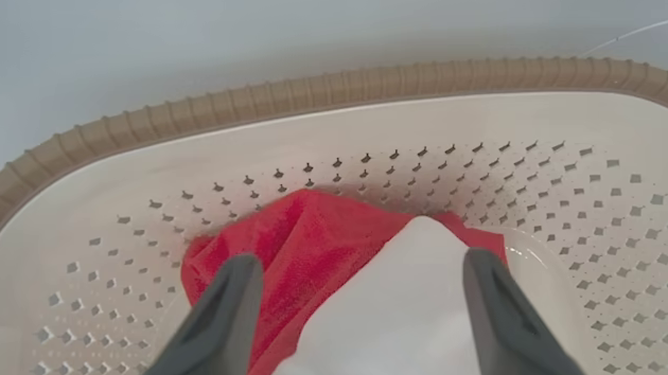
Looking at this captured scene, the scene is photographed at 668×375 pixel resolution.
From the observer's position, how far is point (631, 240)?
0.21m

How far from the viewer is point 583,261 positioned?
0.23 metres

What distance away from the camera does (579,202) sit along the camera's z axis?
0.22m

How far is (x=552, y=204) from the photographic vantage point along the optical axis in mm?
233

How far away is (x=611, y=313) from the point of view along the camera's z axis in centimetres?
22.6

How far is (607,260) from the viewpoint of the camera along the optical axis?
0.730 ft

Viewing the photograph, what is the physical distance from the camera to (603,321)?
0.756 ft

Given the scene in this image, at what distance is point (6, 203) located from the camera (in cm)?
18.4

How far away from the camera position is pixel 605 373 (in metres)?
0.23
